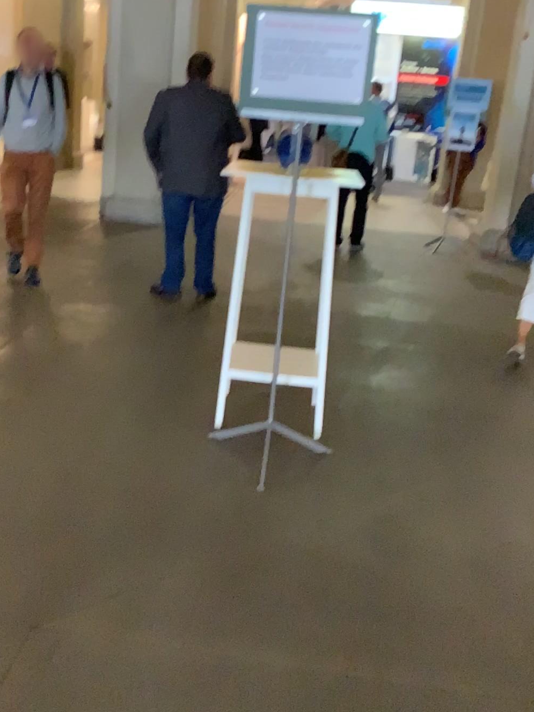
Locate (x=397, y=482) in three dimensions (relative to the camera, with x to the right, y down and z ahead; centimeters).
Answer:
(54, 52, 357)

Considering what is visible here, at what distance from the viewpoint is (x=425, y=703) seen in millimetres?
2269

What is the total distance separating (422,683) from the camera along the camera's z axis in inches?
92.2

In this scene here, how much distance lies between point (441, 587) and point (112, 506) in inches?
46.6

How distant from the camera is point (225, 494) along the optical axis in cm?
329

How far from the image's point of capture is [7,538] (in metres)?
2.81

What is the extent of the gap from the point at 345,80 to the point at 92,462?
5.89ft

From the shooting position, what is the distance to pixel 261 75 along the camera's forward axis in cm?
322

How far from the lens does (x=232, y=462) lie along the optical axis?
3.58 m

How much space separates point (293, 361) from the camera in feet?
13.6

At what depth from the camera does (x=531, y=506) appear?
3.49 metres

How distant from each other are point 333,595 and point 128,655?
0.70m

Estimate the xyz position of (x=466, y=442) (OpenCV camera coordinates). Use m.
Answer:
(0.93, 0.40, 4.06)

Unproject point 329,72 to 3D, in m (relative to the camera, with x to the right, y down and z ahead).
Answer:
(0.23, -1.07, 3.19)

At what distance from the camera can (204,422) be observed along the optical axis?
13.1 feet

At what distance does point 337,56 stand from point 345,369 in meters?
2.13
